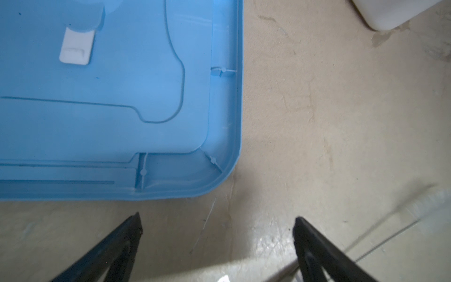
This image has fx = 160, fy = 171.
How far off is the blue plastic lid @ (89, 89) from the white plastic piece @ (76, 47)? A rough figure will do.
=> 3 centimetres.
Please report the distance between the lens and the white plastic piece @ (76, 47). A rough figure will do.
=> 12 centimetres.
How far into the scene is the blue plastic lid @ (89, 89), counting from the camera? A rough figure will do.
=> 11 centimetres.
